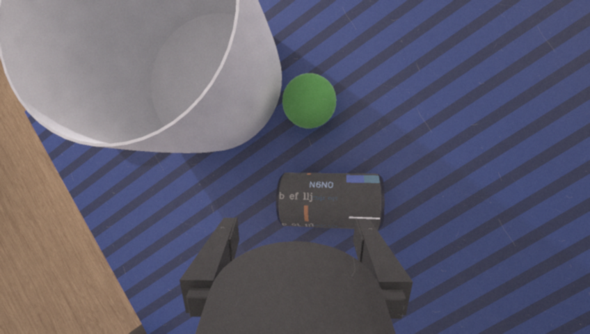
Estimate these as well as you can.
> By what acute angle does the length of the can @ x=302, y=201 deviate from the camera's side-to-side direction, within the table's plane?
1 degree
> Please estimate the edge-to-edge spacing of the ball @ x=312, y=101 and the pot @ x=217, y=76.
1.1 cm
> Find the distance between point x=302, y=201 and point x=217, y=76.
17.2 cm
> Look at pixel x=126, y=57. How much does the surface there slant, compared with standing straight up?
5 degrees
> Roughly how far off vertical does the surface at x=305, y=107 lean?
65 degrees
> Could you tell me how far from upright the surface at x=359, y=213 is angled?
69 degrees
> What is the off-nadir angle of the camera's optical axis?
10 degrees
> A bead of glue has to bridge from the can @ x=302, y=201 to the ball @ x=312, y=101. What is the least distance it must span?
5.6 cm
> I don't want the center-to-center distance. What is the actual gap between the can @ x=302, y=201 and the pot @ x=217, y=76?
6.7 cm
